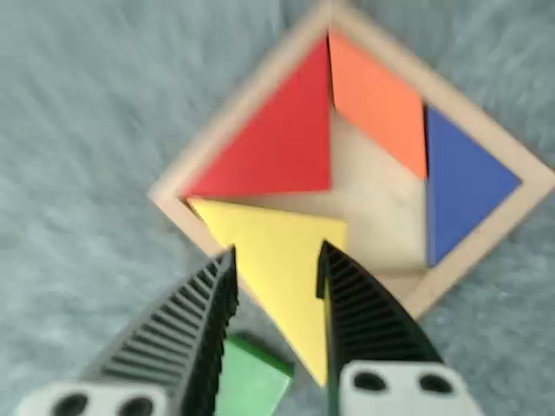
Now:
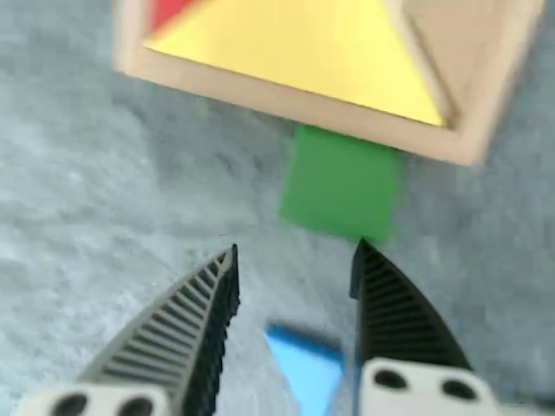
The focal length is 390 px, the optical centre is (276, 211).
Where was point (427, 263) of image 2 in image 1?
hidden
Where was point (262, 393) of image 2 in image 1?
out of view
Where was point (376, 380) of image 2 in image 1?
on the gripper
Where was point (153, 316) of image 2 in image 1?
on the gripper
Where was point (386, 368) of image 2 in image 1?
on the gripper
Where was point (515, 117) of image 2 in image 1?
[489, 280]
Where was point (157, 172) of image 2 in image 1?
hidden
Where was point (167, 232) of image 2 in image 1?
hidden
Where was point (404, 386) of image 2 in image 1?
on the gripper
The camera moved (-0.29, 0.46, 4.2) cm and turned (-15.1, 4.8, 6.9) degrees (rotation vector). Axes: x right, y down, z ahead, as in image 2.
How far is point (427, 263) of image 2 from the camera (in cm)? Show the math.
In image 1: hidden, so can't triangulate
Estimated depth ≈ 14.4 cm
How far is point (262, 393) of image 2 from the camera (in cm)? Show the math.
In image 1: out of view, so can't triangulate
Estimated depth ≈ 17.2 cm
